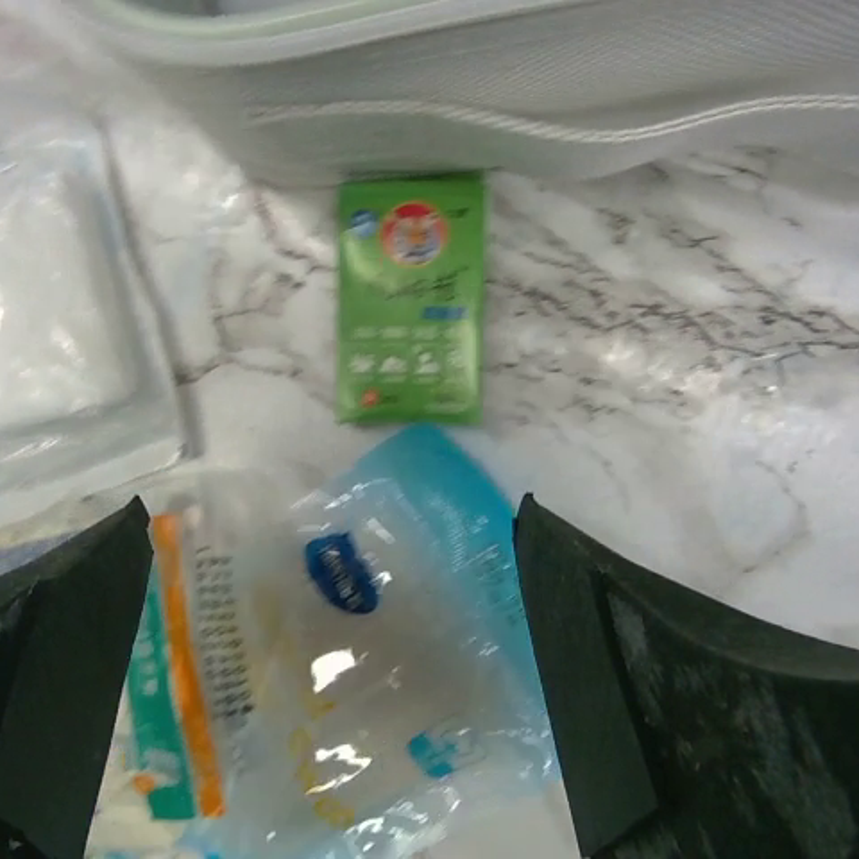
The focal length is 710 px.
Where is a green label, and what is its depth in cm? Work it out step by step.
Location: (412, 246)
Opposite edges: (411, 181), (411, 419)
Apparent size = 419 - 181 = 238 px
Actual size ≈ 5.6 cm
Distance from the camera = focal length × actual size / apparent size = 710 × 5.6 / 238 = 16.7 cm
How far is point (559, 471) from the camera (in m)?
0.181
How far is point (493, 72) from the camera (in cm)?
11.0
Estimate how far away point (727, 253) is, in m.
0.170
